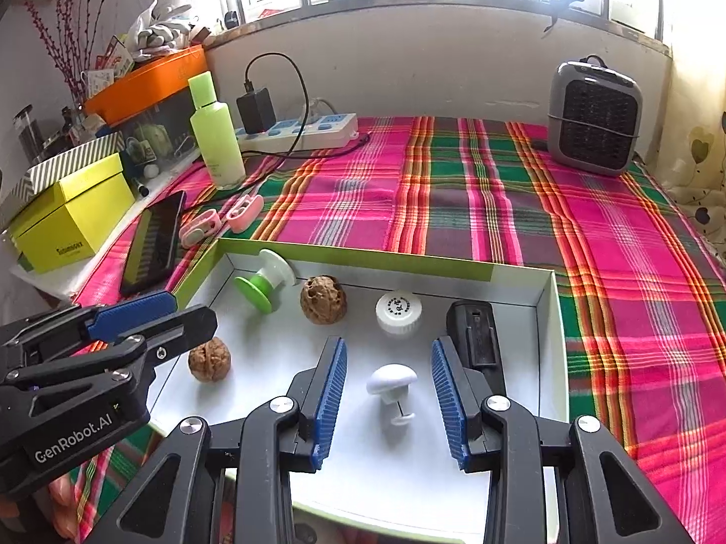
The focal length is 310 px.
Q1. Looking at the white cap at <398, 308>, how wide is it (m)?
A1. 0.026

Q2. How far does the camera sit from the white mushroom-shaped pin (m)?
A2. 0.140

Q3. Between the white cap at <398, 308> and the small grey heater at <595, 103>, how far is it (m)?
A3. 0.316

